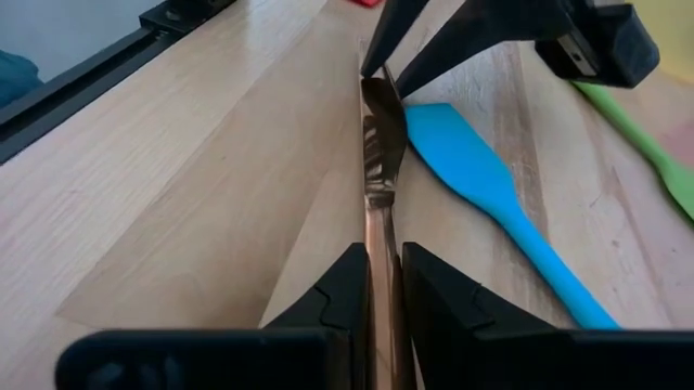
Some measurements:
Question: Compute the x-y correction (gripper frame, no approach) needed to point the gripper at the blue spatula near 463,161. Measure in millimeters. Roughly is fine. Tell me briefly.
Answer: About 39 mm right and 17 mm up.

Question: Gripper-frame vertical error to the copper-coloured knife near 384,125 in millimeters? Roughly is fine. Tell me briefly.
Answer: 32 mm up in the tool frame.

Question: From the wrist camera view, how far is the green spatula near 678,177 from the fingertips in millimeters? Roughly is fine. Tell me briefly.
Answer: I'd put it at 212 mm.

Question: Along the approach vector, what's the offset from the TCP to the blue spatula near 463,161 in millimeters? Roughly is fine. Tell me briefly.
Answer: Approximately 51 mm.

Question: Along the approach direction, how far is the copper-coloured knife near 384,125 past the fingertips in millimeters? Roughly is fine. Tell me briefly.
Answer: Approximately 51 mm.

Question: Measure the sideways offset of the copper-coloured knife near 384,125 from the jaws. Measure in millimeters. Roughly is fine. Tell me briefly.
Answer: From here, 4 mm right.

